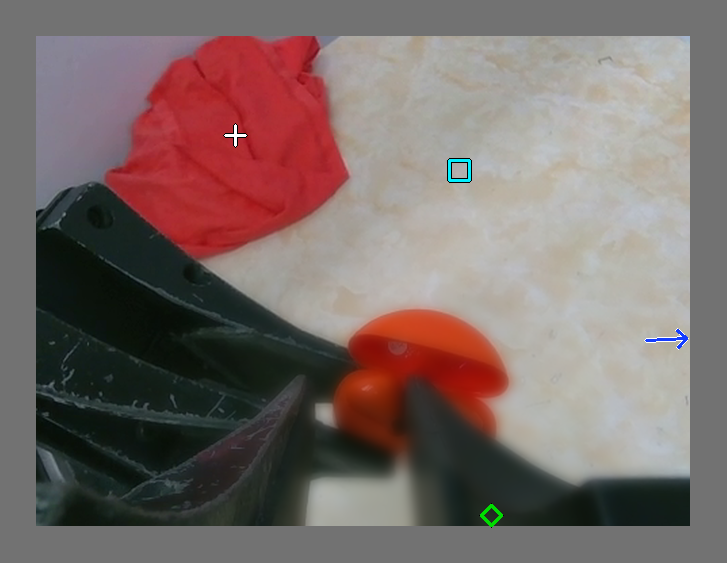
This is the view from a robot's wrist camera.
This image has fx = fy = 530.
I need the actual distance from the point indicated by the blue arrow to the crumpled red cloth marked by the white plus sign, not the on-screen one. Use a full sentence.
The direct distance between the point indicated by the blue arrow and the crumpled red cloth marked by the white plus sign works out to 46.8 cm.

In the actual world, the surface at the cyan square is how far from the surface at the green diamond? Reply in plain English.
Straight-line distance, the surface at the cyan square to the surface at the green diamond: 51.0 cm.

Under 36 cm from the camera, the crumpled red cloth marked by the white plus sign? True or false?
False

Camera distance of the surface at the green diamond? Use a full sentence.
From the lens, the surface at the green diamond is about 5.3 cm away.

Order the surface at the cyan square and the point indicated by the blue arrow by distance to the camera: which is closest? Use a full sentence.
Between the surface at the cyan square and the point indicated by the blue arrow, the one that comes first in depth is the point indicated by the blue arrow.

